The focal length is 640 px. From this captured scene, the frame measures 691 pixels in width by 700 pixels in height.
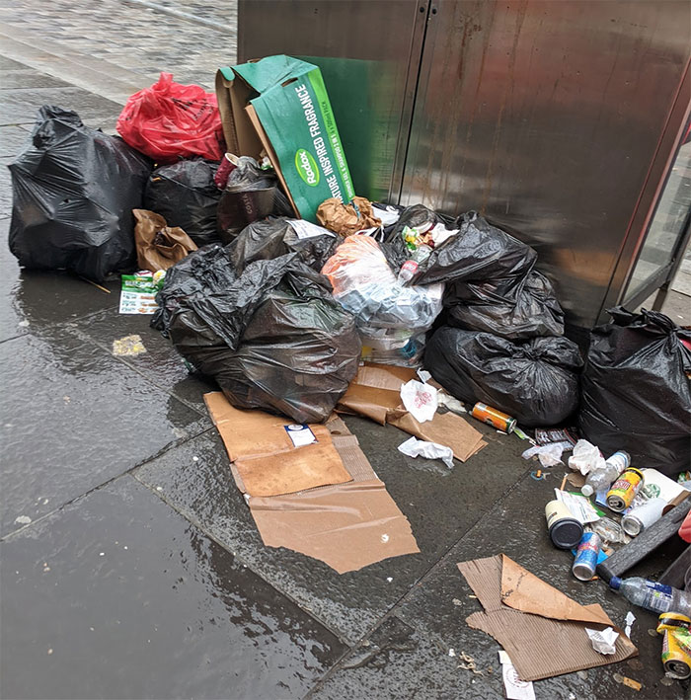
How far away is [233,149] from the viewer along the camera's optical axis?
392cm

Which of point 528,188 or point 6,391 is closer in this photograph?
point 6,391

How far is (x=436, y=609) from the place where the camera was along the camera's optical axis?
218cm

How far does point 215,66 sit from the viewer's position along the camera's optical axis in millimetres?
9305

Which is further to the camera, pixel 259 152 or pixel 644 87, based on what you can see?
pixel 259 152

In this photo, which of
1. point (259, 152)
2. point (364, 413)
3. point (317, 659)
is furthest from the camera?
point (259, 152)

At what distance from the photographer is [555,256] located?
3.34 metres

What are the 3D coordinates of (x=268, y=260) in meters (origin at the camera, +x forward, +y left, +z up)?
(3.15, 0.38, 0.44)

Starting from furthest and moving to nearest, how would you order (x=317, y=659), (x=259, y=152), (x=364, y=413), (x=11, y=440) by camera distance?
(x=259, y=152)
(x=364, y=413)
(x=11, y=440)
(x=317, y=659)

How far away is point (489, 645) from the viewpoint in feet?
6.83

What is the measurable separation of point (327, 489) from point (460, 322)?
1159mm

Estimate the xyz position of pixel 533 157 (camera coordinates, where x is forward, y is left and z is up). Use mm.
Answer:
(3289, -964, 986)

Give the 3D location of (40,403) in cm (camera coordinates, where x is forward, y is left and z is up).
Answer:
(274, 130, -23)

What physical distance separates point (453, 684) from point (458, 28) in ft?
10.1

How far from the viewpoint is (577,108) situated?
3068 mm

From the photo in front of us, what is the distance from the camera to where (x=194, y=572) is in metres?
2.16

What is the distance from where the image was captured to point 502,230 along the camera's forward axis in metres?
3.51

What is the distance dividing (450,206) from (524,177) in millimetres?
510

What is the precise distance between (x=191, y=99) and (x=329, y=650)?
3.39 meters

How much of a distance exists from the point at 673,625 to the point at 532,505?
68cm

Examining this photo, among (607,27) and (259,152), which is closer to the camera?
(607,27)

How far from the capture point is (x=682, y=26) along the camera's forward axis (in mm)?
2680

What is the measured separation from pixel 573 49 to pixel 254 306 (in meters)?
1.92
